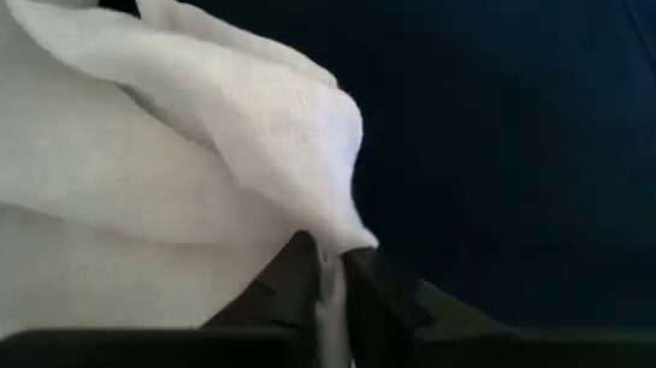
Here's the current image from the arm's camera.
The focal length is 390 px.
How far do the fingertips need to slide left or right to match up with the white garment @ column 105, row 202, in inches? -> left by 2.7 in
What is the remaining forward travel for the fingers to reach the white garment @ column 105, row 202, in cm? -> 1.8 cm
